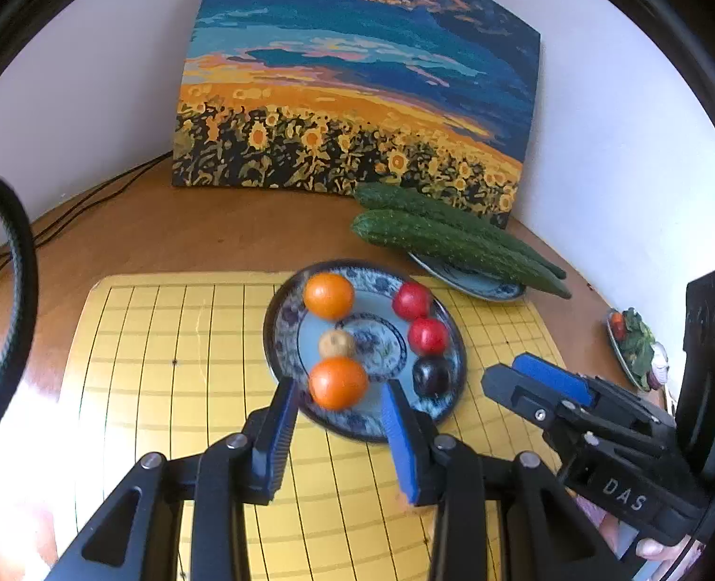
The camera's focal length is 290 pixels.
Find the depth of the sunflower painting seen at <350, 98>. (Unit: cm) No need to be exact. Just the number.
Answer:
29
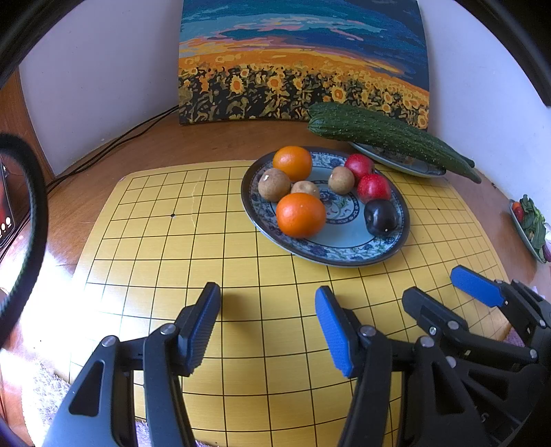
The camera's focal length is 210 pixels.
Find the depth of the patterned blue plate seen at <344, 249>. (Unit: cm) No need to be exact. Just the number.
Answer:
14
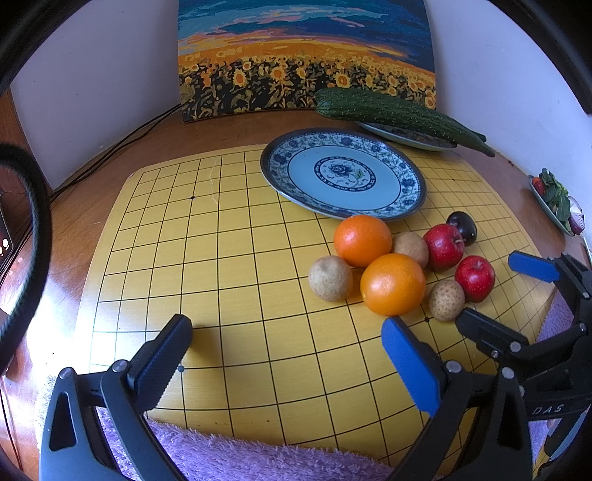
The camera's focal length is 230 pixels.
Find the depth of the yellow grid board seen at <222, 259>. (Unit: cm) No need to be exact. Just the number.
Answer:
14
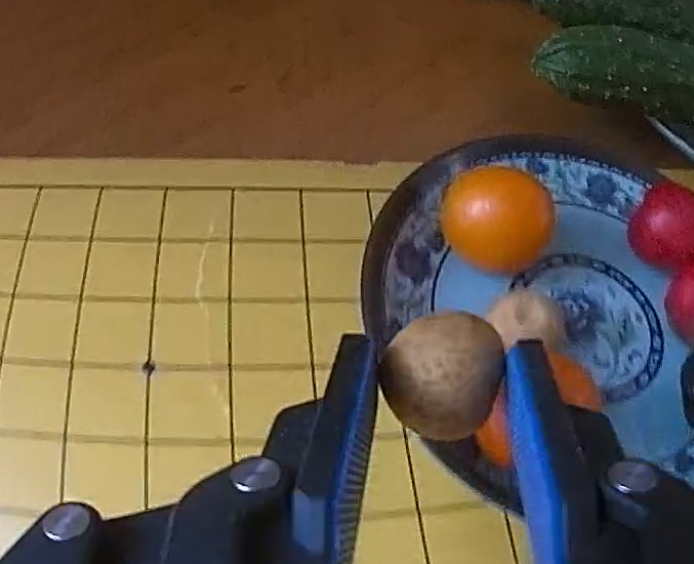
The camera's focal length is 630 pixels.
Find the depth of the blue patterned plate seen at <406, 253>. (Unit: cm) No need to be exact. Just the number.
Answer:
19
